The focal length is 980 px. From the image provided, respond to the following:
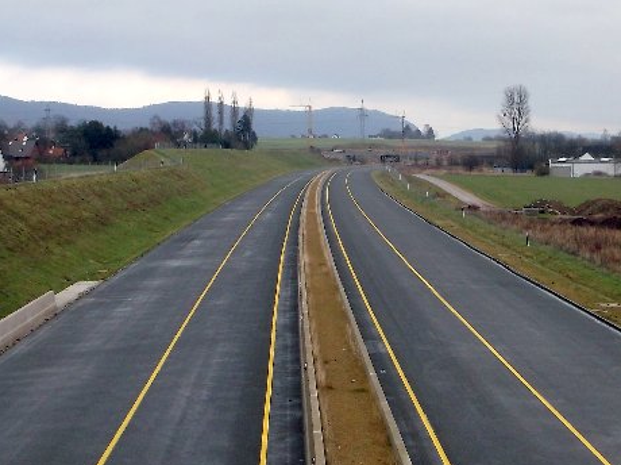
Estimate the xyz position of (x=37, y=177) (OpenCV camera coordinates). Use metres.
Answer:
(-17.90, -3.74, 67.35)

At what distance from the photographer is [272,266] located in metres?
47.0

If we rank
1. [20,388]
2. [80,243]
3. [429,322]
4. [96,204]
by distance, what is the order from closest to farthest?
[20,388]
[429,322]
[80,243]
[96,204]

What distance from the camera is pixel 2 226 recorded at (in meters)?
46.3

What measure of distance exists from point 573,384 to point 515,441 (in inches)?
198

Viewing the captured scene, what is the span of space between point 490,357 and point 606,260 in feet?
79.7

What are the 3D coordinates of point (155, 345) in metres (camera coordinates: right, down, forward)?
(-4.51, 3.30, 30.27)

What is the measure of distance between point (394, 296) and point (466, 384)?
43.8ft

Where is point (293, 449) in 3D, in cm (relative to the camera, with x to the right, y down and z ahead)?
(-28, 427, 2003)

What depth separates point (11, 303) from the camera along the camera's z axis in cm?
3728

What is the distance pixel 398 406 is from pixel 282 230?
136 ft

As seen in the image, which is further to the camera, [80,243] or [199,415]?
[80,243]

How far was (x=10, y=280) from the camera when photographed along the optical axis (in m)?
40.4

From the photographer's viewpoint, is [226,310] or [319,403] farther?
[226,310]

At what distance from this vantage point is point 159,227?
67.7 meters

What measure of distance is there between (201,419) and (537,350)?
10.7 m

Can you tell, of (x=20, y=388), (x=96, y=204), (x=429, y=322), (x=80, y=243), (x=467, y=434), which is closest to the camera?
(x=467, y=434)

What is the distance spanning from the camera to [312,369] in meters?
24.7

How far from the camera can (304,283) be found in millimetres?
39009

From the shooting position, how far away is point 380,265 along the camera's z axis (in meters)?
46.7

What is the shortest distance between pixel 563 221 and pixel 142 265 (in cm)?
3766

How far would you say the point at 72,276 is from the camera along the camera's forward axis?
1771 inches
